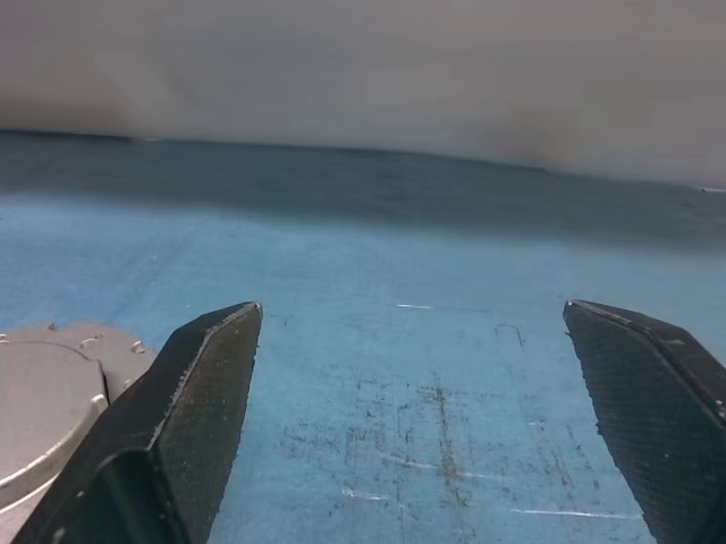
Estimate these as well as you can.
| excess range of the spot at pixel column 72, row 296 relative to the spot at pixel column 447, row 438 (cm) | 5.6 |
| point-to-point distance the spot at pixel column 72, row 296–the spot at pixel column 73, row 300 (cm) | 0.5 |
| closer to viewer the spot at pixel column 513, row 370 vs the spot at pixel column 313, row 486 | spot at pixel column 313, row 486 |
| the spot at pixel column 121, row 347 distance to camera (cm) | 15.4 |
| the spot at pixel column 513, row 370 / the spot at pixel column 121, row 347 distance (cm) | 17.0 |
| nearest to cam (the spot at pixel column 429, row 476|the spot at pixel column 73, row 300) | spot at pixel column 429, row 476 |
